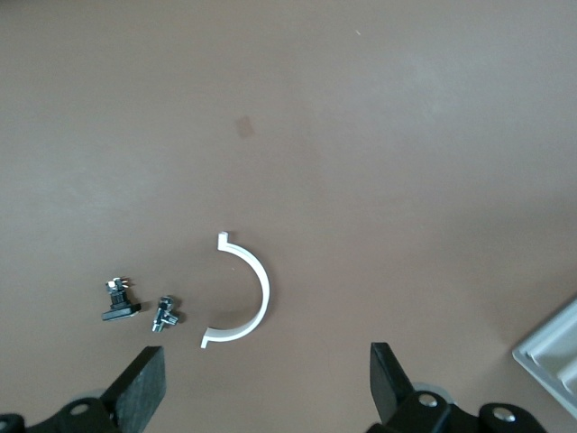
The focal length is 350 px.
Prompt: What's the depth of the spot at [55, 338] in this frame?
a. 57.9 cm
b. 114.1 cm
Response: a. 57.9 cm

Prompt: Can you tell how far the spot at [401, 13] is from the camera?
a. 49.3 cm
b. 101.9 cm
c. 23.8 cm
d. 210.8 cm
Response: a. 49.3 cm

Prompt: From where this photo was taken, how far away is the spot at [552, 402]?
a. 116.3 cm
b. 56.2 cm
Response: b. 56.2 cm

